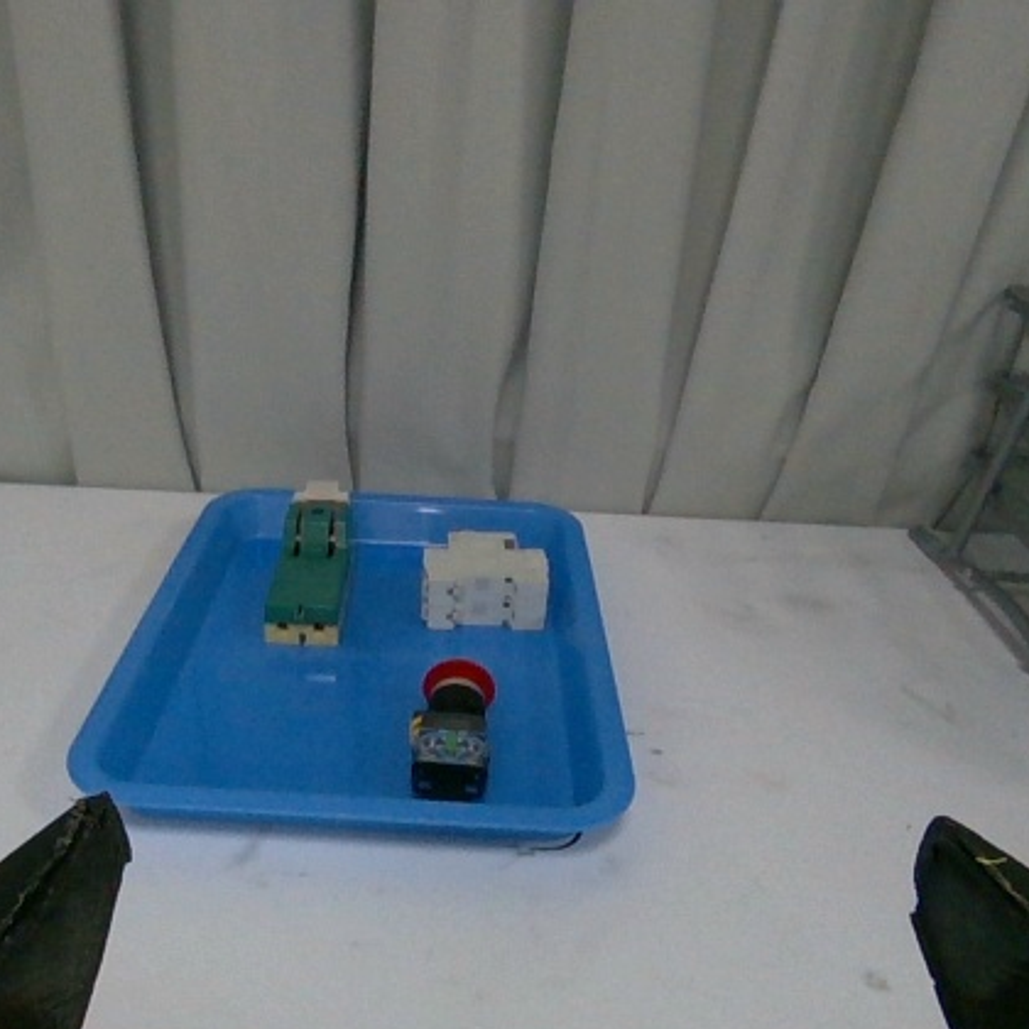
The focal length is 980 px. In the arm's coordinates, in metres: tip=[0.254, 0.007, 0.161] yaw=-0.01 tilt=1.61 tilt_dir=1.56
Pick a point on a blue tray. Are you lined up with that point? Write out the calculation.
Blue tray: at (224, 736)
Where the gripper would land, going straight down: below the image
Gap right in the image ≈ -0.098 m
Gap up in the image ≈ 0.345 m
Image right, in the arm's axes = (cos(yaw), sin(yaw)) = (cos(-0.01), sin(-0.01)) = (1.000, -0.010)
Image up, in the arm's axes = (-sin(yaw), cos(yaw)) = (0.010, 1.000)
Move = gap right × image right + gap up × image up = -0.098 × (1.000, -0.010) + 0.345 × (0.010, 1.000) = (-0.095, 0.346) m
New position = tip + move = (0.254, 0.007) + (-0.095, 0.346) = (0.159, 0.353) m
Distance to move = √((-0.095)² + 0.346²) = 0.359 m
Lined up (within 0.02 m)? 0.359 ≥ 0.02, so no
